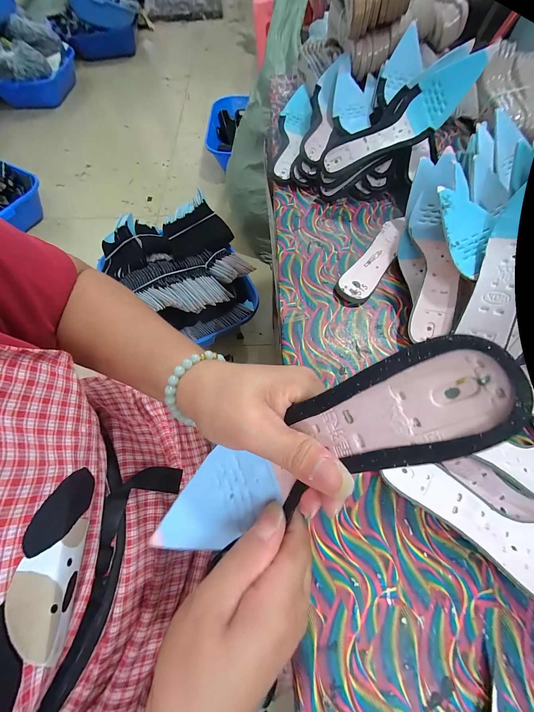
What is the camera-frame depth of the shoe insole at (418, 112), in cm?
40.9
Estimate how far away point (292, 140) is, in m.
0.495
